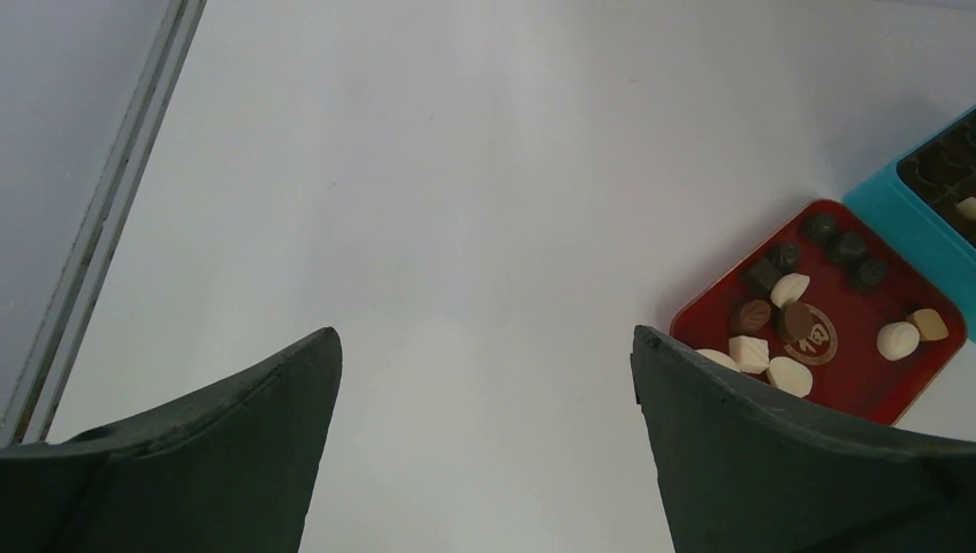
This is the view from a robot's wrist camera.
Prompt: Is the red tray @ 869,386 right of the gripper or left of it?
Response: right

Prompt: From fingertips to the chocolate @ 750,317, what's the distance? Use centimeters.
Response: roughly 33.4 centimeters

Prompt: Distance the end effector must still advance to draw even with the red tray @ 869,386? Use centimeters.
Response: roughly 10.7 centimeters

